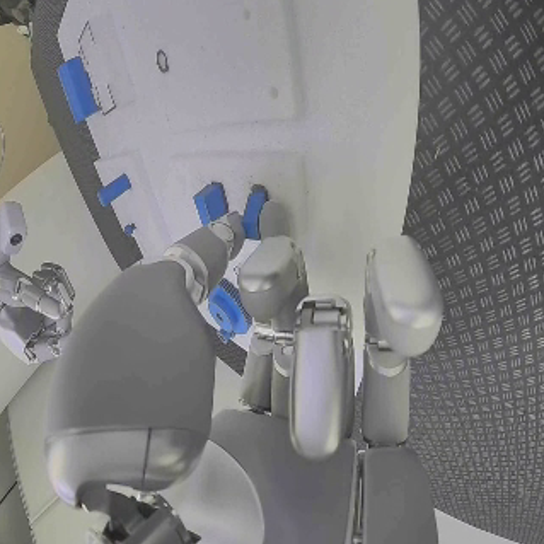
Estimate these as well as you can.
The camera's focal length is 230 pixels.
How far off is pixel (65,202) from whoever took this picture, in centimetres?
112.0 cm.
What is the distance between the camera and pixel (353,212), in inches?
4.5 in.
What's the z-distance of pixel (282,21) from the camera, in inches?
3.0 in.
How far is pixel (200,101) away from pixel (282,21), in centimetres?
6.4 cm.
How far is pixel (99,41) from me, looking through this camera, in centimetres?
11.6 cm.
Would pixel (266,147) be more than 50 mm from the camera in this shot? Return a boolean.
True
